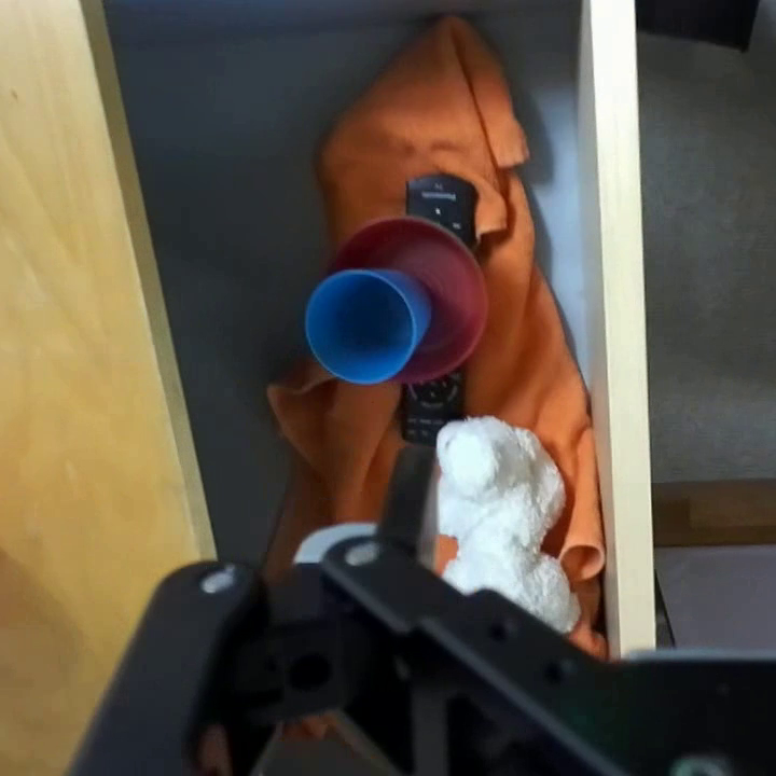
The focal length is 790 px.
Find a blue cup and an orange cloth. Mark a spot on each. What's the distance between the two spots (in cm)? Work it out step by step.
Blue cup: at (369, 303), depth ≈ 57.5 cm
Orange cloth: at (431, 122), depth ≈ 57.6 cm
Difference in the image plane ≈ 14.0 cm
Depth difference = 57.6 - 57.5 = 0.1 cm
Total distance = sqrt(difference in the image plane^2 + depth difference^2) = sqrt(14.0^2 + 0.1^2) = 14.0 cm
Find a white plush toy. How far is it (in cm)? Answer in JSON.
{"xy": [498, 472], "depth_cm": 58.6}
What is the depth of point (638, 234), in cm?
45.7
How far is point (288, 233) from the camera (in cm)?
64.5
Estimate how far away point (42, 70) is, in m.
0.395
